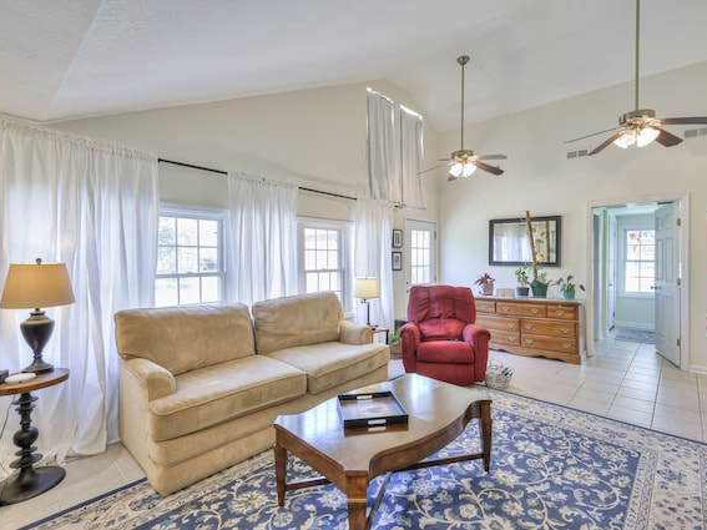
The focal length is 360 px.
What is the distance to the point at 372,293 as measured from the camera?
4.23 meters

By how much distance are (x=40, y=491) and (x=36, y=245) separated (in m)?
1.53

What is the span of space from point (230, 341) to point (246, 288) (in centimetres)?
69

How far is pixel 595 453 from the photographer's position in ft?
7.84

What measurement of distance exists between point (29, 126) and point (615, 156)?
6013 mm

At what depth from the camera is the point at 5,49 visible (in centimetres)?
154

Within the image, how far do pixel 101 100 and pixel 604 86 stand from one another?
5578 mm

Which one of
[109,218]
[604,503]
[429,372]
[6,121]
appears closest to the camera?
[604,503]

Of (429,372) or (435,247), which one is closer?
(429,372)

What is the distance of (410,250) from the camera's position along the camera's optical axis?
585cm

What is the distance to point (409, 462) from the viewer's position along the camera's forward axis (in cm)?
169

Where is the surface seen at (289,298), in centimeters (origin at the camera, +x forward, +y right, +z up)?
(367, -65, -35)

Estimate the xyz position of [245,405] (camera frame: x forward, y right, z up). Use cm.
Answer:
(237, -71, -93)

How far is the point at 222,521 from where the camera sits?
1.89 m

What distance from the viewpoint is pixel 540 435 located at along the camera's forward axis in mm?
2635

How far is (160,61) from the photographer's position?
6.64 feet

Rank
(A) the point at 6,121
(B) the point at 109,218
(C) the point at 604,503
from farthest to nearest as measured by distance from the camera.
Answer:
(B) the point at 109,218
(A) the point at 6,121
(C) the point at 604,503

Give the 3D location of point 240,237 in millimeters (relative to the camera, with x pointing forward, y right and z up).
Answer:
(3557, -1117, 271)

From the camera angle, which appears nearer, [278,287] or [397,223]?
[278,287]

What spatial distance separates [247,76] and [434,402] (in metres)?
2.75

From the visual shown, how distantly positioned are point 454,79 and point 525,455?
4.83m

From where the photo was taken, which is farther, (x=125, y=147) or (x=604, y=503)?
(x=125, y=147)

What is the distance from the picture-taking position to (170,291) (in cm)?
330
